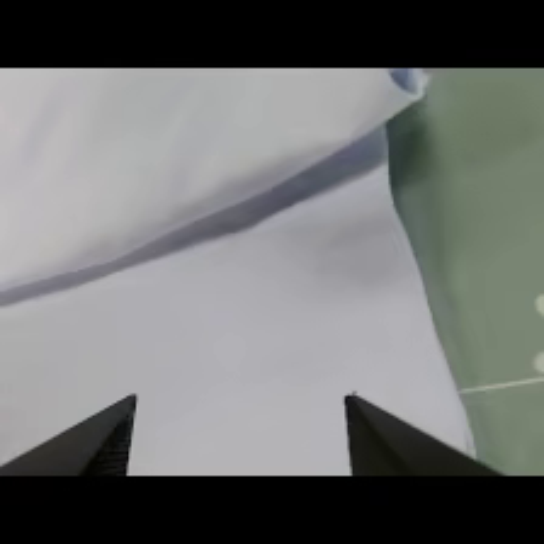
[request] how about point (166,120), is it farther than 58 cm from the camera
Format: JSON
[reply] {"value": false}
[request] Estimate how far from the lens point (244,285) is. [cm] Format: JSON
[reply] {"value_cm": 26.7}
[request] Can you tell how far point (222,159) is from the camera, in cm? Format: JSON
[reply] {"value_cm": 25.6}
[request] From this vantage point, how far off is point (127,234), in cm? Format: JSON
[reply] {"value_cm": 30.0}
